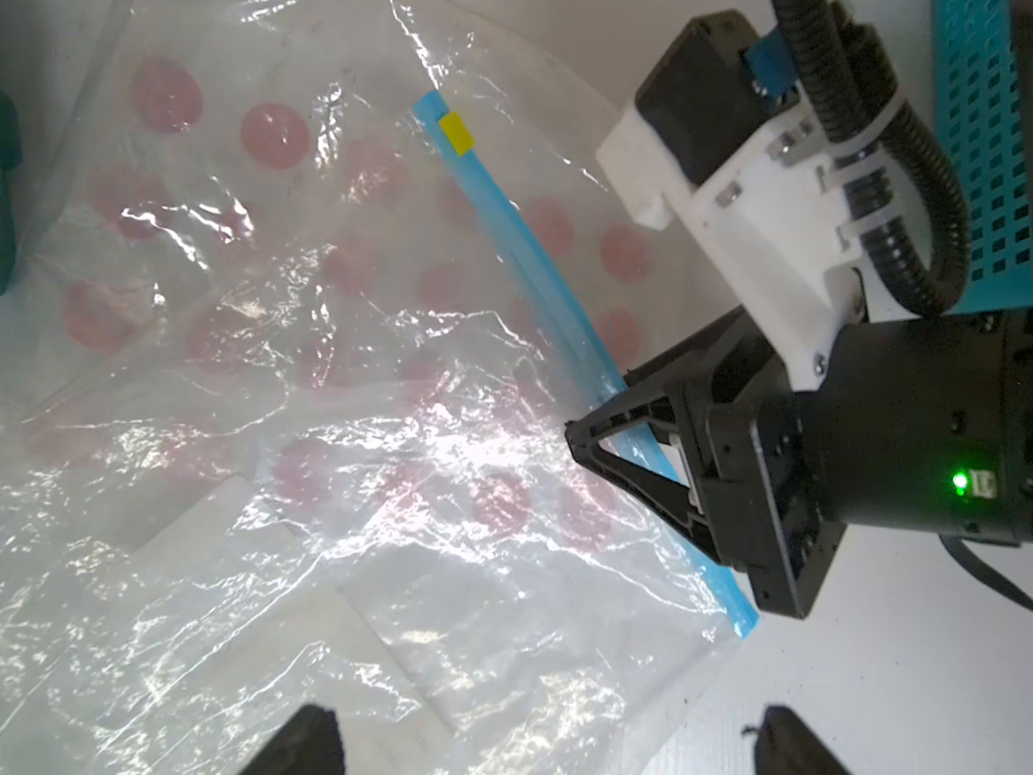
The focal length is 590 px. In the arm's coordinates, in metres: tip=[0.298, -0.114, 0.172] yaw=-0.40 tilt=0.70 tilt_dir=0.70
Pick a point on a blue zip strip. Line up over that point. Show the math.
Blue zip strip: at (499, 208)
Going straight down, the gripper lands at: (410, 588)
Gap right in the picture ≈ 0.032 m
Gap up in the picture ≈ 0.151 m
Picture right, in the arm's axes = (cos(yaw), sin(yaw)) = (cos(-0.40), sin(-0.40)) = (0.921, -0.389)
Picture up, in the arm's axes = (-sin(yaw), cos(yaw)) = (0.389, 0.921)
Move = gap right * picture right + gap up * picture up = 0.032 * (0.921, -0.389) + 0.151 * (0.389, 0.921) = (0.088, 0.127) m
Target = tip + move = (0.298, -0.114) + (0.088, 0.127) = (0.386, 0.013) m
Distance to move = sqrt(0.088^2 + 0.127^2) = 0.155 m
Lined up before the move (within 0.02 m)? 0.155 >= 0.02, so no
